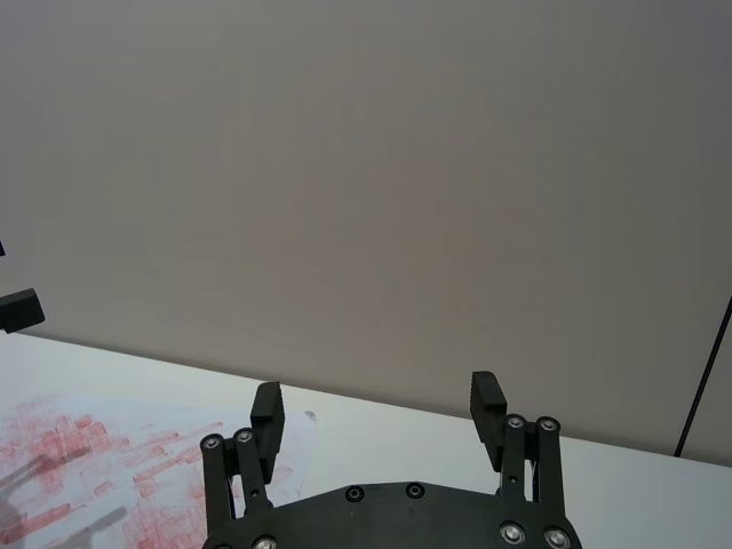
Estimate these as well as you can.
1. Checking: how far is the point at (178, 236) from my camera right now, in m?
0.451
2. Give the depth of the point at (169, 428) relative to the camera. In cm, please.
39.7
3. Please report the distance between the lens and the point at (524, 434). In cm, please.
14.0
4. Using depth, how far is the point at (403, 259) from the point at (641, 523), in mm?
266
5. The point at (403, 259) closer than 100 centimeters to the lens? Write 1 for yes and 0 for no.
1
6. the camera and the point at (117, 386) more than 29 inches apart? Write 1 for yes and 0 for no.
0
